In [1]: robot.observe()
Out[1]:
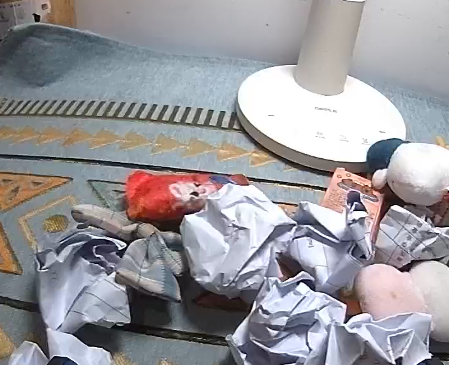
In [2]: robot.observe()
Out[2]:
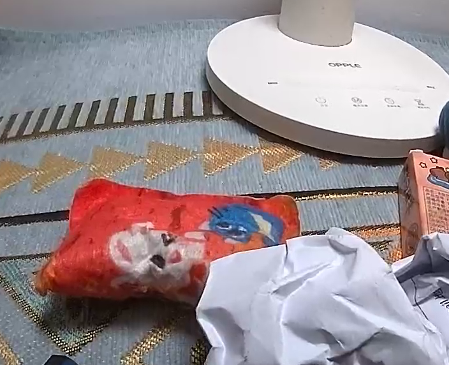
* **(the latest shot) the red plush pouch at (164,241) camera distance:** 10.9 cm
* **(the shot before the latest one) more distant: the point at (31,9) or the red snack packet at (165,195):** the point at (31,9)
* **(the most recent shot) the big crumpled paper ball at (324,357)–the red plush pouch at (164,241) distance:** 5.7 cm
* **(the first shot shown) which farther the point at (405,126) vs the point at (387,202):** the point at (405,126)
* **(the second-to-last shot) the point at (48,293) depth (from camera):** 17.4 cm
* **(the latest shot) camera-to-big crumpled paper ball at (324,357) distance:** 7.0 cm
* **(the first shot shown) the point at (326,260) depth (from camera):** 20.5 cm
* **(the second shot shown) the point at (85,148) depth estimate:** 18.3 cm
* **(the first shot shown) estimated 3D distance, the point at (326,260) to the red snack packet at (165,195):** 9.9 cm
